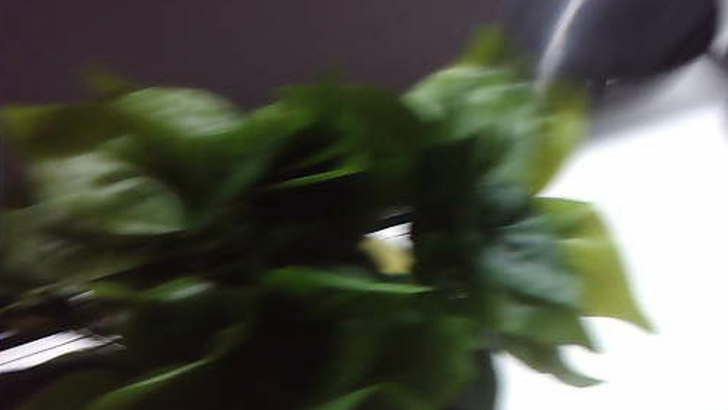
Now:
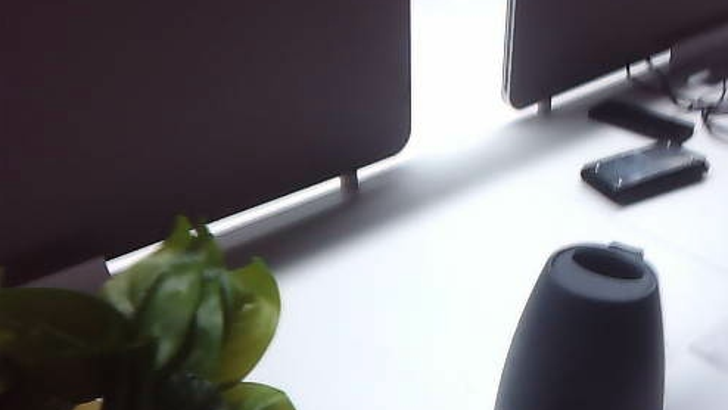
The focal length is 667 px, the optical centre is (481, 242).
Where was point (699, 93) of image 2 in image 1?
out of view
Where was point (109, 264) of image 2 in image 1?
hidden
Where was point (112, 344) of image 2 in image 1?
[430, 144]
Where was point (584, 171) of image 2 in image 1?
out of view
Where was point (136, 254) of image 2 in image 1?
hidden
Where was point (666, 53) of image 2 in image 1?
out of view
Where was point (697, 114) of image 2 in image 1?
out of view
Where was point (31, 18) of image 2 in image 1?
out of view
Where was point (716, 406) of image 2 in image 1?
out of view
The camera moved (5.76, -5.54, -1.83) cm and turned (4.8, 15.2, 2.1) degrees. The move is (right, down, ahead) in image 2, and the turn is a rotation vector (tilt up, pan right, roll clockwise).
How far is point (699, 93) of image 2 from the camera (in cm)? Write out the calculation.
In image 1: out of view, so can't triangulate
Estimated depth ≈ 123.5 cm
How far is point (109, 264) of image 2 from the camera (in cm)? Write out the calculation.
In image 1: hidden, so can't triangulate
Estimated depth ≈ 71.4 cm
